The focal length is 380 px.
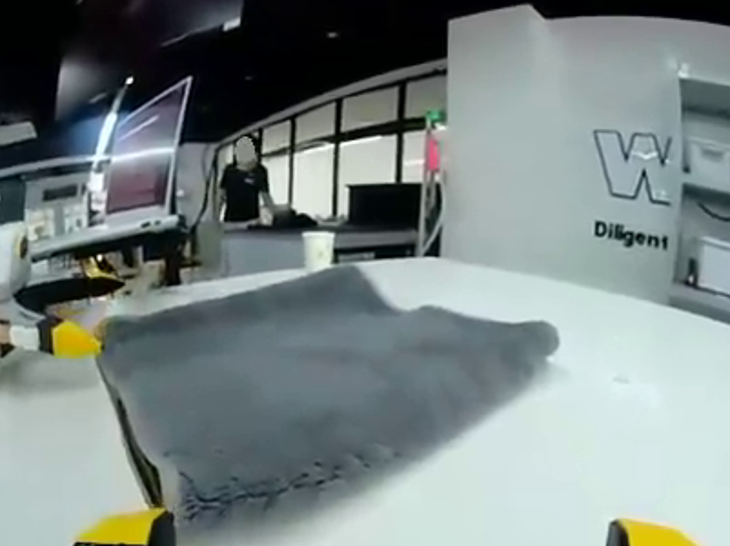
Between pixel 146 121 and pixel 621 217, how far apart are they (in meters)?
2.52

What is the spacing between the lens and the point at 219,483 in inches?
4.91

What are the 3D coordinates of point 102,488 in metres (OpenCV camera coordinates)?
(-0.142, 0.105, 0.145)

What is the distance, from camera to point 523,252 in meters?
2.58

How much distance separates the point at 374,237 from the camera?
2.78m

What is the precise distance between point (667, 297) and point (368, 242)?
6.373 feet

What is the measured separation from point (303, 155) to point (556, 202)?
3.71 m

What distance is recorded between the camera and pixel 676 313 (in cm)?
62.7

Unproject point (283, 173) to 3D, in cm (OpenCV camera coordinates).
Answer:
(-121.1, -151.5, 557.1)

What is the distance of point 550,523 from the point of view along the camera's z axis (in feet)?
0.44

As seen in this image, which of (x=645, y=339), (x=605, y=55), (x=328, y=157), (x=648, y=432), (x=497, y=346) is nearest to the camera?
(x=648, y=432)

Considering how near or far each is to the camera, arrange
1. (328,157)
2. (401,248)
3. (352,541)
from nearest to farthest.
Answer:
1. (352,541)
2. (401,248)
3. (328,157)

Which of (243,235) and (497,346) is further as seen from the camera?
(243,235)

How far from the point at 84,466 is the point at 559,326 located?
0.54 m

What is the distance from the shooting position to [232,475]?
0.13 metres

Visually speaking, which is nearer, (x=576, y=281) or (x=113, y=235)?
(x=113, y=235)

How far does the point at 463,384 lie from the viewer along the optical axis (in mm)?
256

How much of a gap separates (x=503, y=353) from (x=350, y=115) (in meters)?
4.68

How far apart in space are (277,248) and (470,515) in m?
2.52

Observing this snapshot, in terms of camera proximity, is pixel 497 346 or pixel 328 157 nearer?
pixel 497 346

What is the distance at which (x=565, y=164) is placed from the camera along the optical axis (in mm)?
2315

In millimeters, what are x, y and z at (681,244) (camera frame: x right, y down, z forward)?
(1873, -280, 1739)

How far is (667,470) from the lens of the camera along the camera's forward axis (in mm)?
159
